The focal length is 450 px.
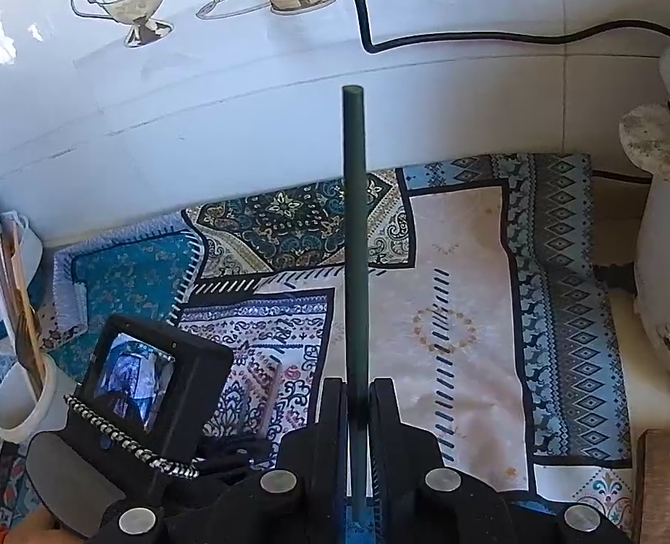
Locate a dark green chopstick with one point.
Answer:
[355,210]

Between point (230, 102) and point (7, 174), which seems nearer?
point (230, 102)

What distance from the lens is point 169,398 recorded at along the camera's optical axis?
20.2 cm

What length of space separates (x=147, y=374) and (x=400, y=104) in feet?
0.956

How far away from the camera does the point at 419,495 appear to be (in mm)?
73

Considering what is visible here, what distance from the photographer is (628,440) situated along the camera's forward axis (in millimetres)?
258

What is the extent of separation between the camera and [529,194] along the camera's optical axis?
374mm

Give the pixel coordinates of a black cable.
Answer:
(470, 36)

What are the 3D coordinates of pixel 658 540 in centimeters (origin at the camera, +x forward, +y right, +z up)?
(19.1, 20.5, -17.1)

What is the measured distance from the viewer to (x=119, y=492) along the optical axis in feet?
0.567

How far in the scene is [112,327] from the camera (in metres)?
0.239

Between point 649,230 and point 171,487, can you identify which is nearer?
point 171,487

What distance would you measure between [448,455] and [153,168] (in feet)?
1.347

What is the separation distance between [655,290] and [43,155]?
0.647 metres

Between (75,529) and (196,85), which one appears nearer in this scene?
(75,529)

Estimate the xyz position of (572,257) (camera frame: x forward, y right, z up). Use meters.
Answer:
(0.333, 0.196, 0.013)

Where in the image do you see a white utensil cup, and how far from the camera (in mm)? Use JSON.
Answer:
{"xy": [25, 399], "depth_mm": 354}

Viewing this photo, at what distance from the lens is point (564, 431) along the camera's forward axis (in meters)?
0.275

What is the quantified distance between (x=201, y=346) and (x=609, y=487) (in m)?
0.277

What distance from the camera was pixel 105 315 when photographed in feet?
1.651
